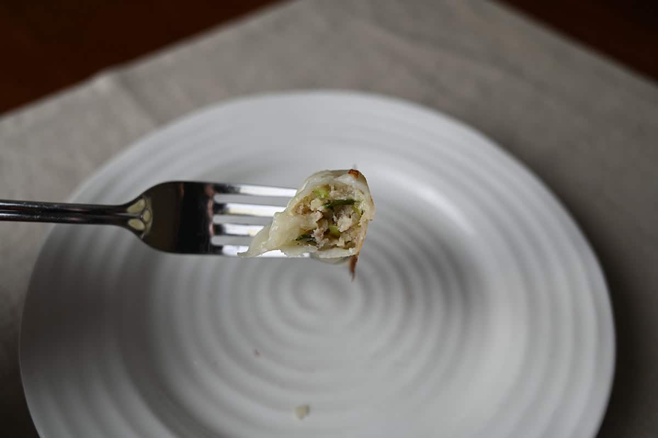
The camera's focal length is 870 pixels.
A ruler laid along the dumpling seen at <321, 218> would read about 5 centimetres.
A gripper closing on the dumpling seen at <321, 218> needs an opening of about 3 centimetres.
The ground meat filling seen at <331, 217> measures 2 centimetres across.
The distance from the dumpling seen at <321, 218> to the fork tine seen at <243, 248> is 3 centimetres.
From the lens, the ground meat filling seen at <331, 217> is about 30 centimetres away.
